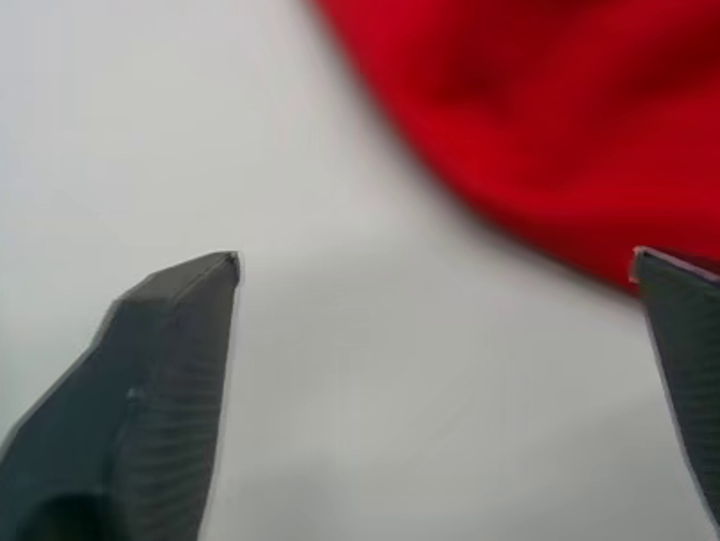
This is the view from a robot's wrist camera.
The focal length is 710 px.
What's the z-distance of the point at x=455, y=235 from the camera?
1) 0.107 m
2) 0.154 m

2

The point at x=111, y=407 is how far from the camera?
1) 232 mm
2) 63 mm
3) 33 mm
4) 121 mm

2

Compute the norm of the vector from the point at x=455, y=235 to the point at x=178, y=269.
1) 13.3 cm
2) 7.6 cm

2

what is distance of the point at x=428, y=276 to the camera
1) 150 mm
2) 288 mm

1

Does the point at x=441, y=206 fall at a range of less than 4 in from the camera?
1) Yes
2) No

2

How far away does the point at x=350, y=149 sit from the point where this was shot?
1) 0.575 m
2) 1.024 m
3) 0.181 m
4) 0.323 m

3

